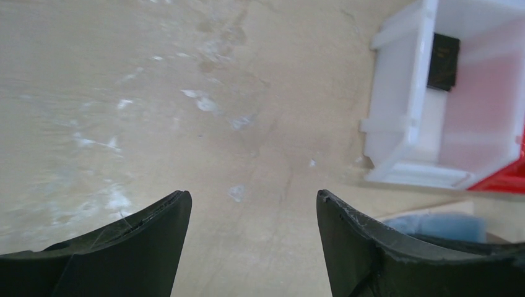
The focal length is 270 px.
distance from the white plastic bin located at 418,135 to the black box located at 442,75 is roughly 71 mm
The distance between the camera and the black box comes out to 296 mm.
